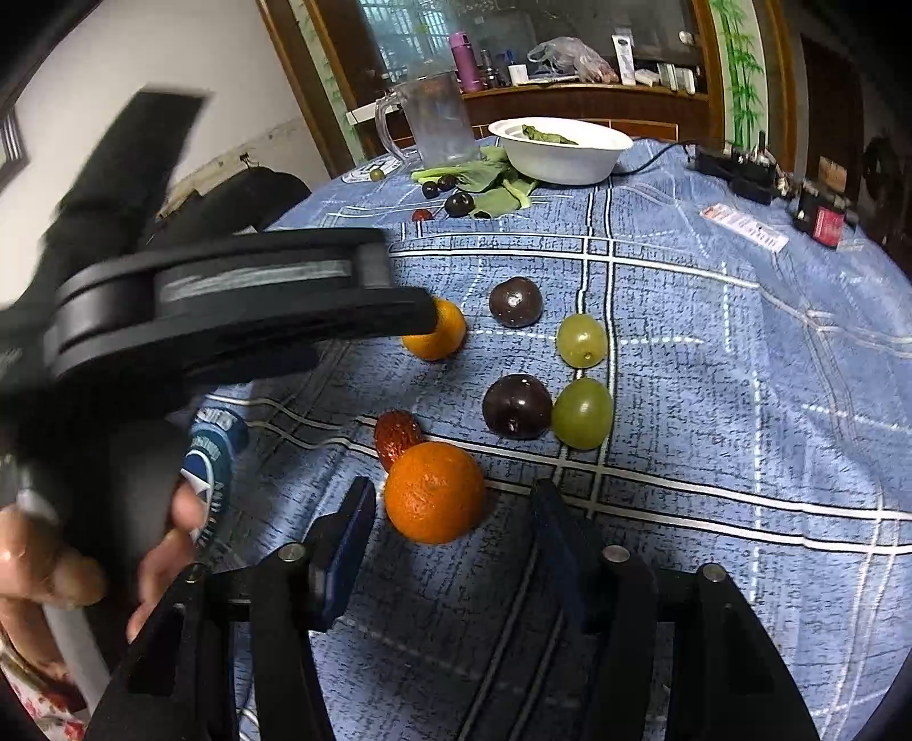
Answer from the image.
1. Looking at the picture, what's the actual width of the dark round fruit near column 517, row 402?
About 2.7 cm, judging by the image.
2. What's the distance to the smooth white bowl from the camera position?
Around 25.4 cm.
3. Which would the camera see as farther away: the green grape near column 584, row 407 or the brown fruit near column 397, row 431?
The brown fruit lies farther out.
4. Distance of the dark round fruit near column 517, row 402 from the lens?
It's about 13.1 cm away.
